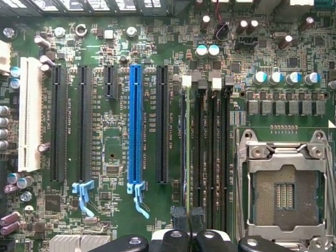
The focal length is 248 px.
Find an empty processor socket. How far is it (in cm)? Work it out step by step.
Location: (285, 189)
Edges: (284, 142), (284, 242)
Apparent span = 242 - 142 = 100 px
Real span ≈ 7.7 cm
Distance = focal length · real span / apparent span = 248 · 7.7 / 100 = 19.1 cm
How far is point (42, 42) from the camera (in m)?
0.192
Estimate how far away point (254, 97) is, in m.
0.197
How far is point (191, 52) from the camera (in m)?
0.199
